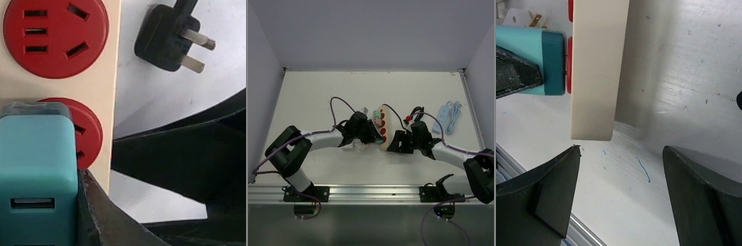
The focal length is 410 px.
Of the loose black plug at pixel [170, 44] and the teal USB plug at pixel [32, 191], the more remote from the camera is the loose black plug.
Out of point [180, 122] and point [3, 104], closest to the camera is point [3, 104].
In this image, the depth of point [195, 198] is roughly 275 mm.
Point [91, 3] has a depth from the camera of 131 mm.
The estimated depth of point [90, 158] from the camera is 162 mm.
